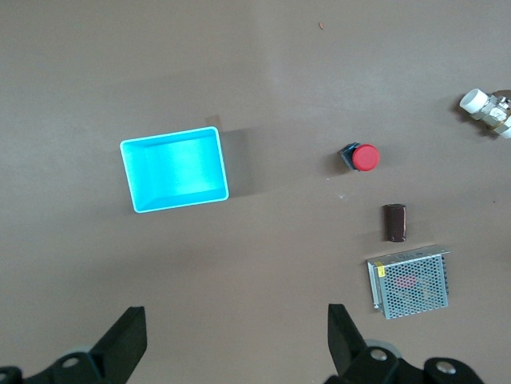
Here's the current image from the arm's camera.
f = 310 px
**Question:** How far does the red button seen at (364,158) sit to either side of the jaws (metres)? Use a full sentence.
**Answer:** I need to move sideways to line up with the red button seen at (364,158), and the move is 0.162 metres right.

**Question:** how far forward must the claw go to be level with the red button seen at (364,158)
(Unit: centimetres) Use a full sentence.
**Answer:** The red button seen at (364,158) lies ahead of the gripper tips, along the gripper axis, by 28.7 centimetres.

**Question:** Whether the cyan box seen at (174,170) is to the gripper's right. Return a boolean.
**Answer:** false

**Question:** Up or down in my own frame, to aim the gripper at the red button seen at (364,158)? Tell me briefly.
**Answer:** Go up.

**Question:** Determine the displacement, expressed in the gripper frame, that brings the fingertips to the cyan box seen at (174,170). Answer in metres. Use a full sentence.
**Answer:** The gripper should go 0.131 metres left, 0.073 metres up and 0.364 metres forward.

